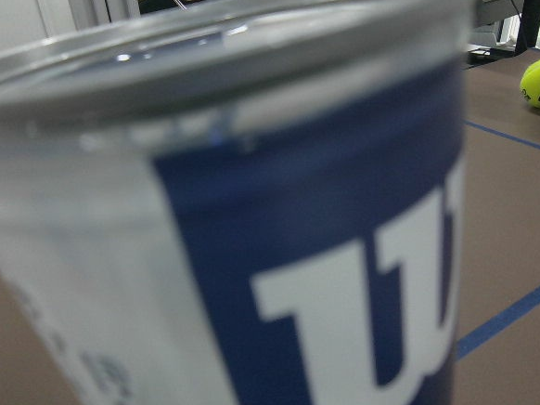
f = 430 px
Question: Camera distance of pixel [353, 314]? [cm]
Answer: 19 centimetres

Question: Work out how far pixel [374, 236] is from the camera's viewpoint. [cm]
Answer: 21 centimetres

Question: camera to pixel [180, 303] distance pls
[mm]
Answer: 165 millimetres

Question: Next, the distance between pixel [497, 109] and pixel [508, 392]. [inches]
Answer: 19 inches

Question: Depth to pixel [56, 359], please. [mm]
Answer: 274 millimetres

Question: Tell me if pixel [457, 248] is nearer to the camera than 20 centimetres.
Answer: no

